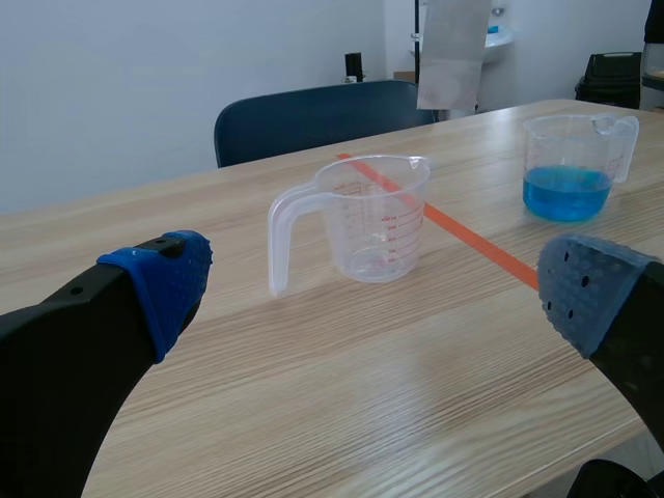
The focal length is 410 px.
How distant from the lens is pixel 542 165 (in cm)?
38.5

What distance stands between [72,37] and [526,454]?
1602 millimetres

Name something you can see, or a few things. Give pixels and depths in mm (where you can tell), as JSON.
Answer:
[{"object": "empty beaker", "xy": [375, 217]}, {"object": "blue chair", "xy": [310, 114], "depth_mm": 794}]

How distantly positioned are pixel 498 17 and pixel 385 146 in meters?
2.123

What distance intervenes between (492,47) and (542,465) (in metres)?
2.499

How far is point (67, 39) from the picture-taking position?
1251 mm

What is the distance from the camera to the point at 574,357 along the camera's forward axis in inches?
10.07

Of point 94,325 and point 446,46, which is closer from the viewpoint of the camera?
point 94,325

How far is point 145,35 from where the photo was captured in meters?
1.408

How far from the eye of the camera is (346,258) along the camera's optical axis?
1.108 feet

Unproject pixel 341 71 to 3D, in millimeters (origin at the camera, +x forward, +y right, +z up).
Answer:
(2126, 32, 970)

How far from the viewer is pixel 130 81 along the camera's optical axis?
54.73 inches

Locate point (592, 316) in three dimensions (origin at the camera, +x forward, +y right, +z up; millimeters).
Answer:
(88, 56, -13)

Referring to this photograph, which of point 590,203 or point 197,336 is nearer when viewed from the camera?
point 197,336

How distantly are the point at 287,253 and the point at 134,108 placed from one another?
54.52 inches

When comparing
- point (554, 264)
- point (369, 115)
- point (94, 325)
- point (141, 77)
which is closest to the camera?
point (94, 325)

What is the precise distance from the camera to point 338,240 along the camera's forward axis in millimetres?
324

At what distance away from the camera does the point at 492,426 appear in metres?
0.220
